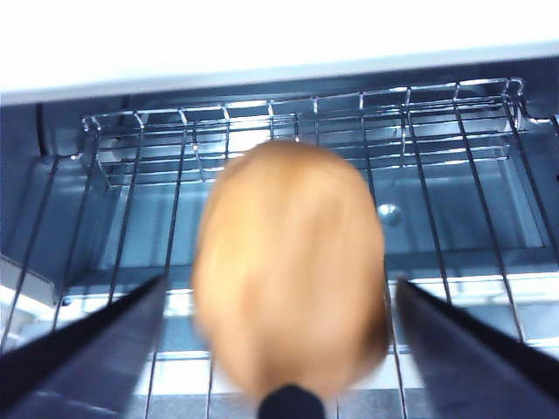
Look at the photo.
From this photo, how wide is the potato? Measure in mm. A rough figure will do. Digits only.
43

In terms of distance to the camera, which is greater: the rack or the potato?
rack

